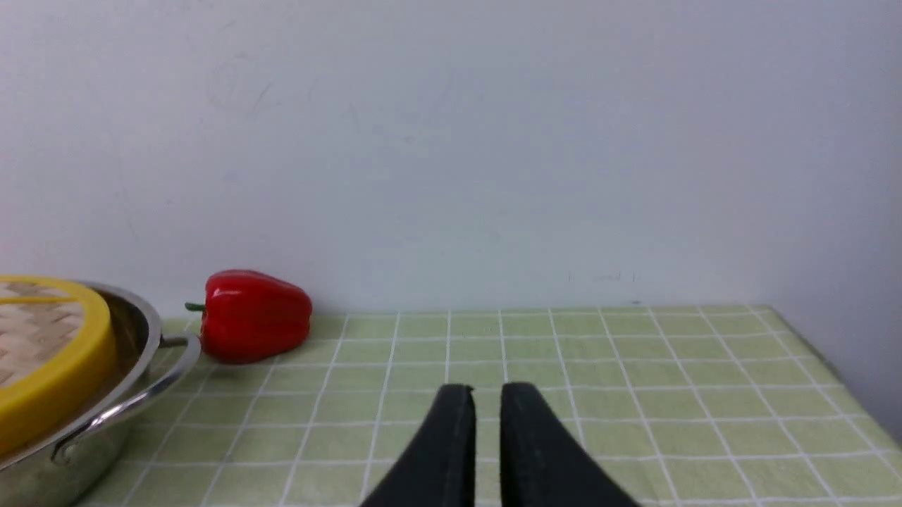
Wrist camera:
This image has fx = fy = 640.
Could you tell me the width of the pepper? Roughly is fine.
approx. 88 millimetres
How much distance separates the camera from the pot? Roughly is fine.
approx. 452 millimetres
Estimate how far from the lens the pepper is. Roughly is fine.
approx. 522 millimetres
